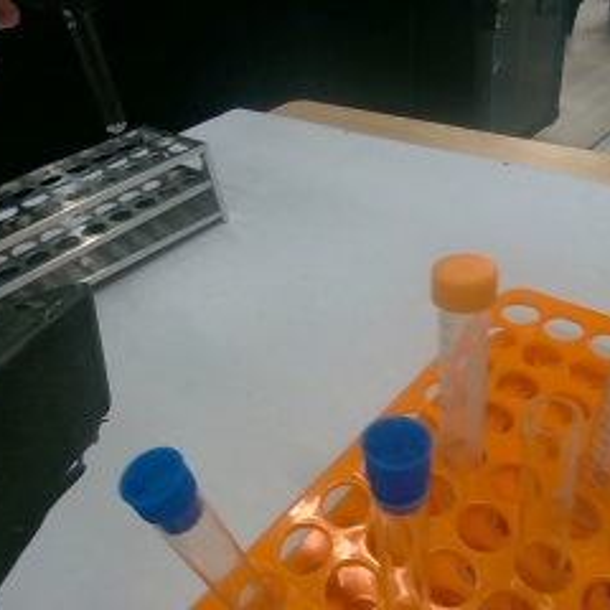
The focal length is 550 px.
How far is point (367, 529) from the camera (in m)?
0.198
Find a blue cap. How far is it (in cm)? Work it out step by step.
Location: (395, 440)
Endpoints: (396, 418), (396, 512)
Size in the image = 512 − 418 = 94 px
Real size ≈ 2.1 cm
Depth = focal length × real size / size in the image = 550 × 2.1 / 94 = 12.3 cm
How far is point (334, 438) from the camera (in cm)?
29.2
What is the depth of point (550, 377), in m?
0.241
